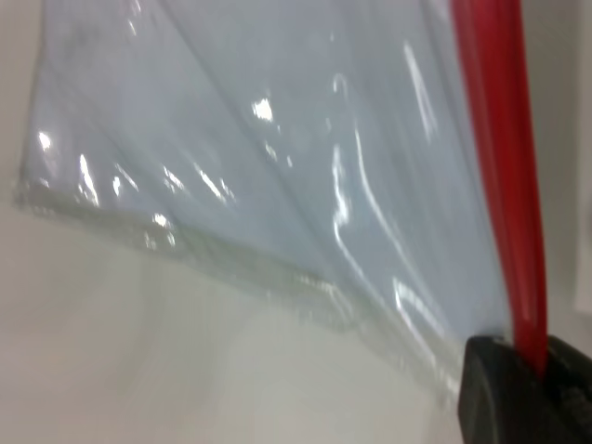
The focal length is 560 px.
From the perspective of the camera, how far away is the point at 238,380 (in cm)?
16.8

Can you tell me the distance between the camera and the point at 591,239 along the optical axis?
0.128 m

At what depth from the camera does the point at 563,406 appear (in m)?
0.115

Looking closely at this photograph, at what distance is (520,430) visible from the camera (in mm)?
88

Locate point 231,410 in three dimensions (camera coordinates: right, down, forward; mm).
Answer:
(-19, 56, 169)

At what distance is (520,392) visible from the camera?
10.0 centimetres

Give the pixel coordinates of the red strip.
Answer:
[505, 137]

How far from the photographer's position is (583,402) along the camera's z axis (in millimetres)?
108

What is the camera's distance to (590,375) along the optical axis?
0.350ft

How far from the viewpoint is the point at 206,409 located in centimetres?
17.3
